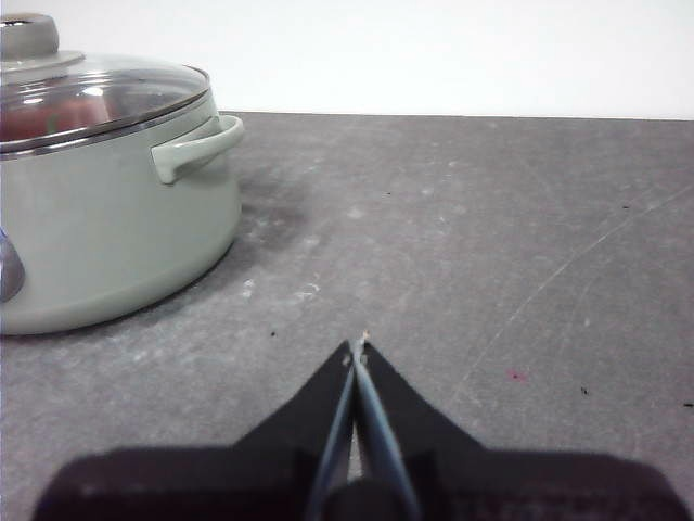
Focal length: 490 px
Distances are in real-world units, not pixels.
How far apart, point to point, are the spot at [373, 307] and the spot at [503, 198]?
~217 mm
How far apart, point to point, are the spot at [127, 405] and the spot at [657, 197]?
~483 mm
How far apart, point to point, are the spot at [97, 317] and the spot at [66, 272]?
~42 mm
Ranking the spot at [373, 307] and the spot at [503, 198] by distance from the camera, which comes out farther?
the spot at [503, 198]
